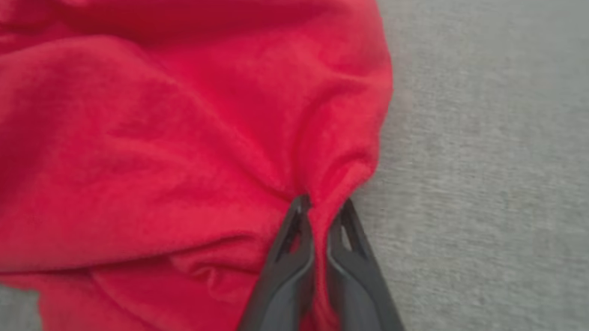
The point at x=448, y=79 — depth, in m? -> Roughly 0.149 metres from the viewpoint.
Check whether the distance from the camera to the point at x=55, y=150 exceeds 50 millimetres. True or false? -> True.
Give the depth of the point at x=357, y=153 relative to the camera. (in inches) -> I'd say 4.1 inches.
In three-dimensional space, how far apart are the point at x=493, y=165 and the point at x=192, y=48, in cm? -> It comes to 11.5 centimetres.
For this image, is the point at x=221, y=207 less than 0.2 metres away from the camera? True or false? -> True.
